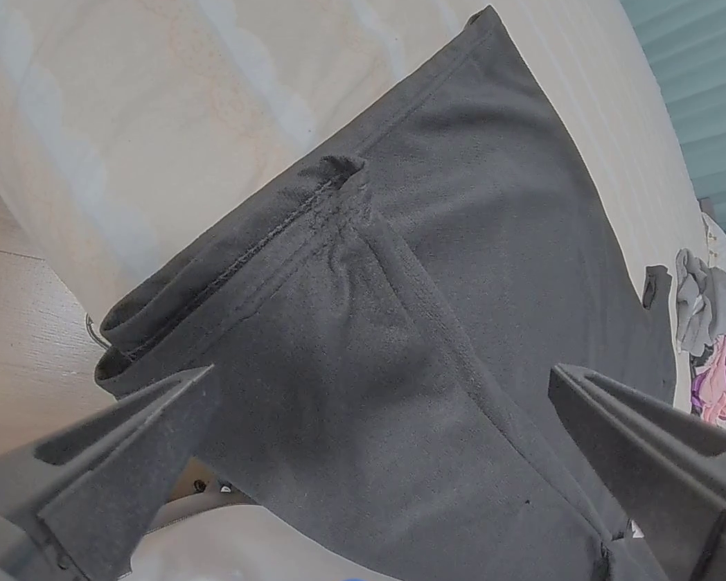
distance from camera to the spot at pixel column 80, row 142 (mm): 95
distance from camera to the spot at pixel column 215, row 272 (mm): 114
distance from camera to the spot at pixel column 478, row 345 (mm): 186
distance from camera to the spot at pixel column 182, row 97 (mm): 108
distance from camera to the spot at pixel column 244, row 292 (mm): 121
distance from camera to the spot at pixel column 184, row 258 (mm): 114
